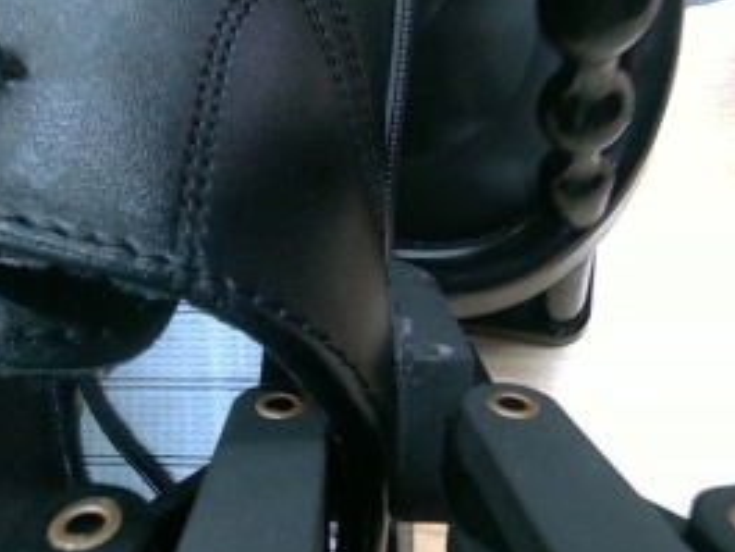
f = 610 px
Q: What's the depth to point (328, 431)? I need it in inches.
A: Around 2.8 in
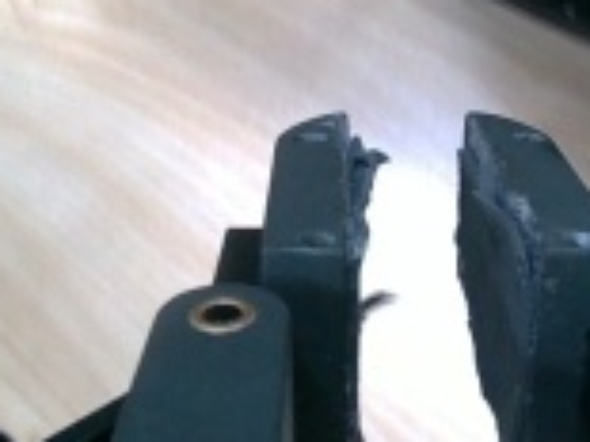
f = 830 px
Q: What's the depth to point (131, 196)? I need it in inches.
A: Around 12.3 in
